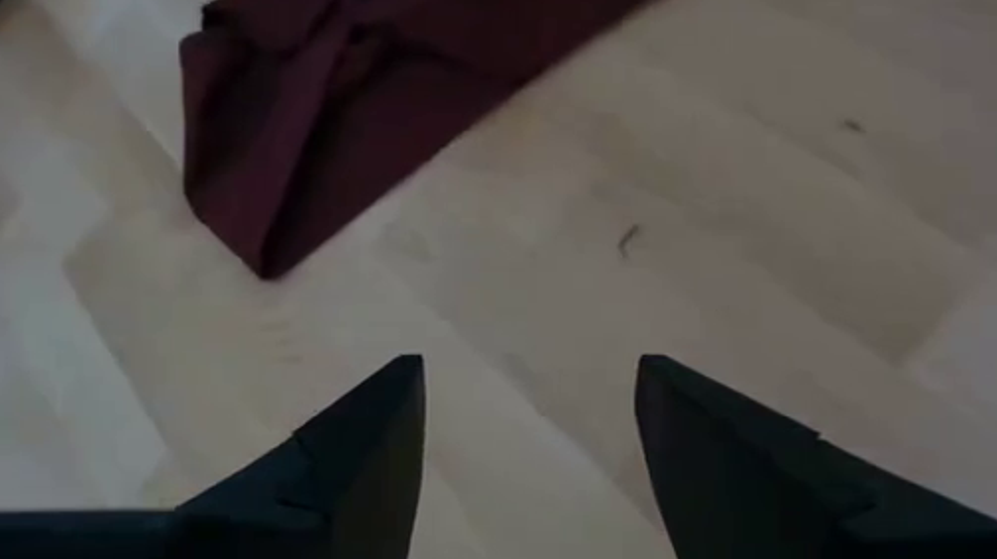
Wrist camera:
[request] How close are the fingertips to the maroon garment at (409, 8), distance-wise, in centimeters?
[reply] 21.0 cm
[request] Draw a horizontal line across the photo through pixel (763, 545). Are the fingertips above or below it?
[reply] above
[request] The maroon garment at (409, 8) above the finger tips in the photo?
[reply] yes
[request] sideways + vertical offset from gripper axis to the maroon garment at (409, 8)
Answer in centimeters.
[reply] 3.7 cm left, 6.4 cm up
